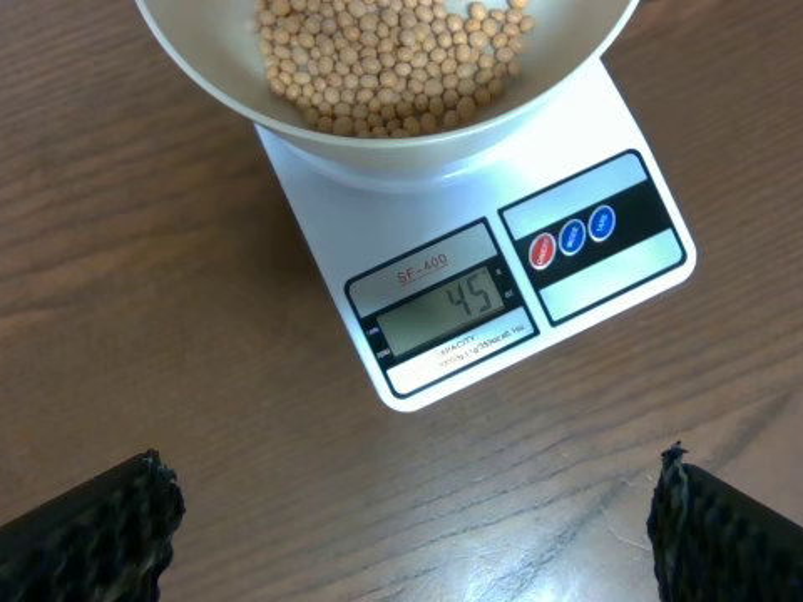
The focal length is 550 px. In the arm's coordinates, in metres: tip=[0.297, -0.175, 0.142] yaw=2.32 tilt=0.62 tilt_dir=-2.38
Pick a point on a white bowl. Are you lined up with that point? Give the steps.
White bowl: pixel (201, 27)
Going straight down, the gripper lands at: (419, 432)
Gap right in the picture ≈ -0.079 m
Gap up in the picture ≈ 0.147 m
Picture right, in the arm's axes = (cos(yaw), sin(yaw)) = (cos(2.32), sin(2.32)) = (-0.681, 0.732)
Picture up, in the arm's axes = (-sin(yaw), cos(yaw)) = (-0.732, -0.681)
Move = gap right · picture right + gap up · picture up = -0.079 · (-0.681, 0.732) + 0.147 · (-0.732, -0.681) = (-0.054, -0.158) m
Goal = tip + move = (0.297, -0.175) + (-0.054, -0.158) = (0.243, -0.333) m
Length of the move = √((-0.054)² + (-0.158)²) = 0.167 m
Lined up (within 0.02 m)? 0.167 ≥ 0.02, so no
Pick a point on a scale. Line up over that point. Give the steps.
Scale: pixel (484, 256)
Going straight down, the gripper lands at: (419, 432)
Gap right in the picture ≈ 0.028 m
Gap up in the picture ≈ 0.075 m
Picture right, in the arm's axes = (cos(yaw), sin(yaw)) = (cos(2.32), sin(2.32)) = (-0.681, 0.732)
Picture up, in the arm's axes = (-sin(yaw), cos(yaw)) = (-0.732, -0.681)
Move = gap right · picture right + gap up · picture up = 0.028 · (-0.681, 0.732) + 0.075 · (-0.732, -0.681) = (-0.074, -0.031) m
Goal = tip + move = (0.297, -0.175) + (-0.074, -0.031) = (0.223, -0.206) m
Length of the move = √((-0.074)² + (-0.031)²) = 0.080 m
Already lined up (within 0.02 m)? 0.080 ≥ 0.02, so no
